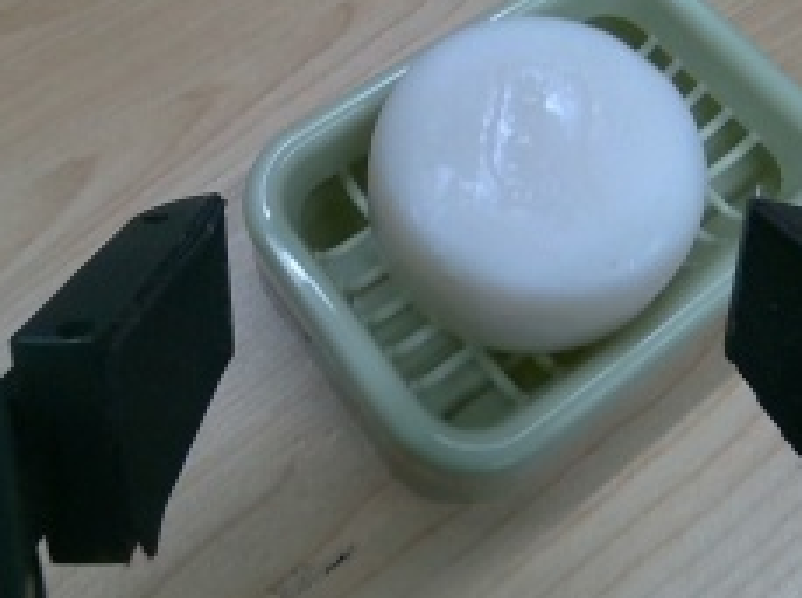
Query: Does the width of the smooth white rounded soap bar exceed 10 cm?
1: Yes
2: No
Result: 2
Query: what is distance of the smooth white rounded soap bar to the camera
1: 8.3 cm
2: 14.0 cm
Result: 2
